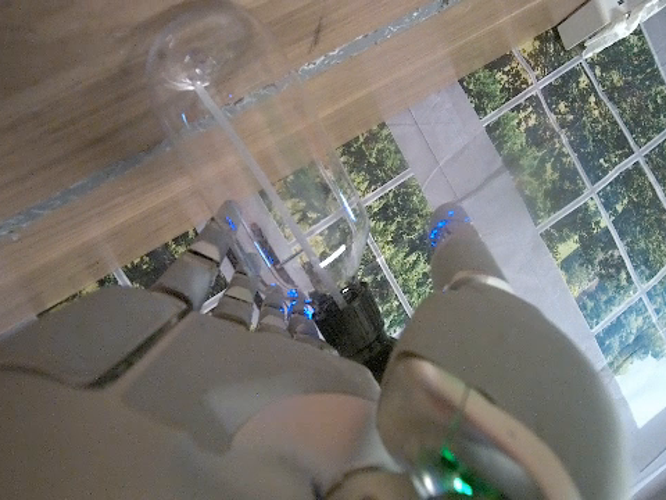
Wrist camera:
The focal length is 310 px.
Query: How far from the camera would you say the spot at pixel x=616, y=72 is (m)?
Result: 0.589 m
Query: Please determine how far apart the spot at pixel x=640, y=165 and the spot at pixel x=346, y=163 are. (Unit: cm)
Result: 55.4 cm
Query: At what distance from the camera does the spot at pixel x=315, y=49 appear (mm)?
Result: 190 mm
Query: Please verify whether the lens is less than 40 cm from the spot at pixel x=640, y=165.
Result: no
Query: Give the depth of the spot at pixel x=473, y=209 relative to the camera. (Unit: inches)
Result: 20.5 in
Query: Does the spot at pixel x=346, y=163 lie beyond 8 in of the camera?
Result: yes
